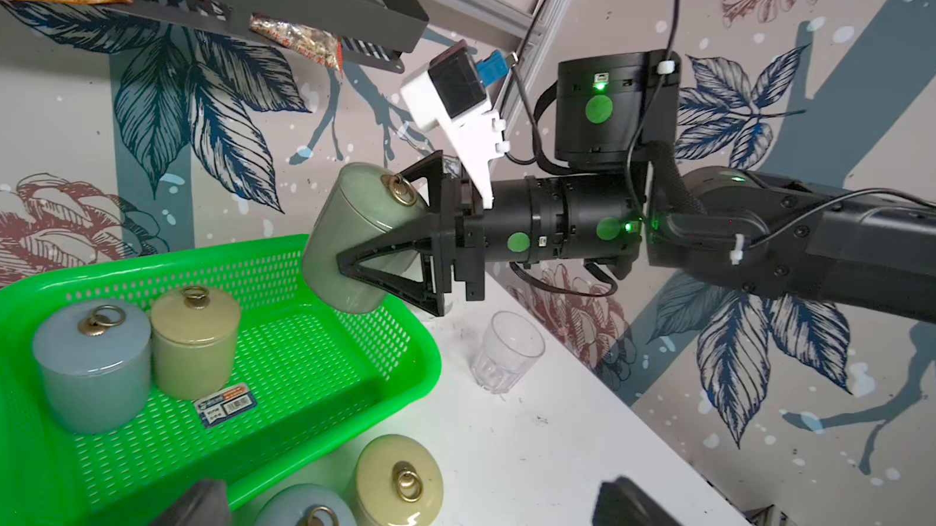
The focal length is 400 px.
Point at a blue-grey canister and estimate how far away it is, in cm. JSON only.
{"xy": [93, 339], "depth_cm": 32.9}
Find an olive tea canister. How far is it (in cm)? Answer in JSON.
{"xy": [195, 314], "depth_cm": 38.3}
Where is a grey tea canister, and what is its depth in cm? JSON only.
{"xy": [371, 204], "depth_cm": 27.2}
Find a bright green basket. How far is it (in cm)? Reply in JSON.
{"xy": [69, 493], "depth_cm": 32.1}
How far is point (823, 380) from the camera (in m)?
0.551
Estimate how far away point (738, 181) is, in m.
0.235
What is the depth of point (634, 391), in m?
0.740
